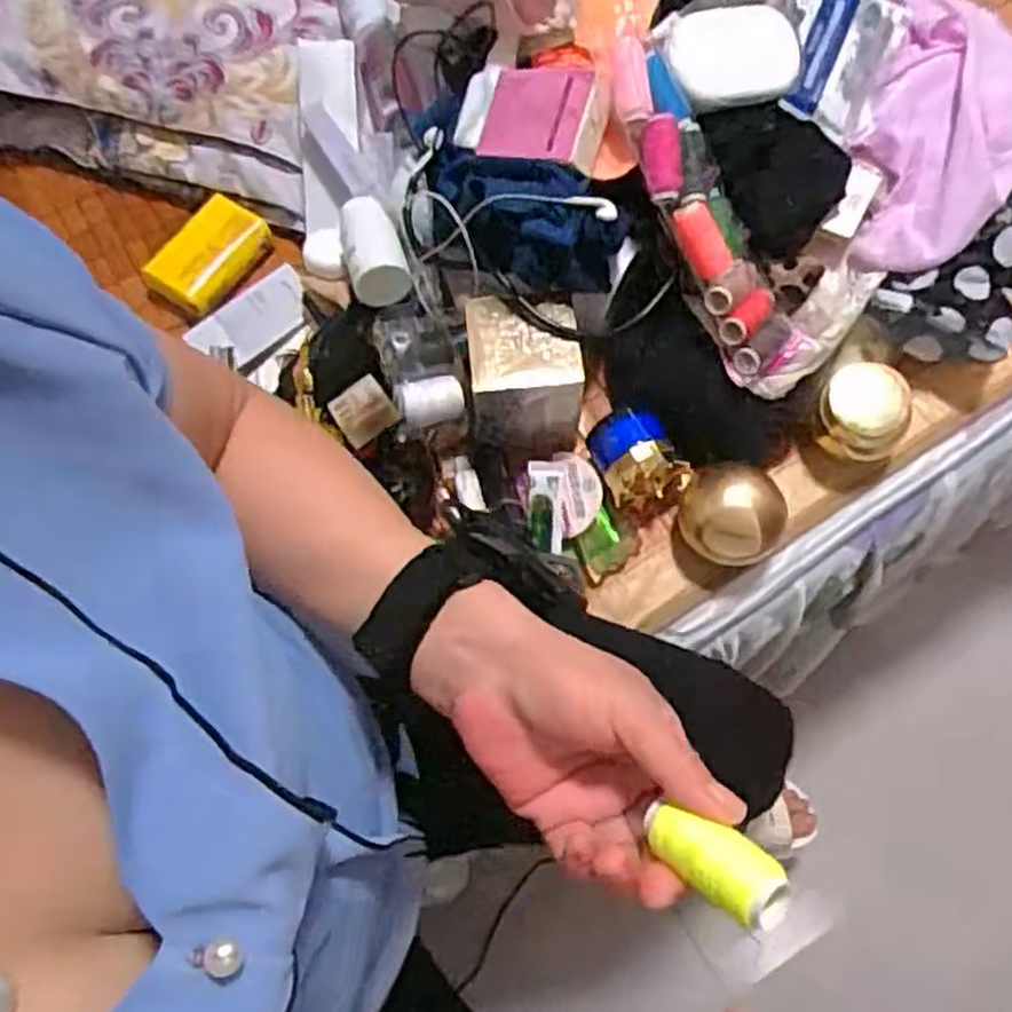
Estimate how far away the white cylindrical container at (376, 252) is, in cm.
65.7
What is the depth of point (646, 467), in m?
0.63
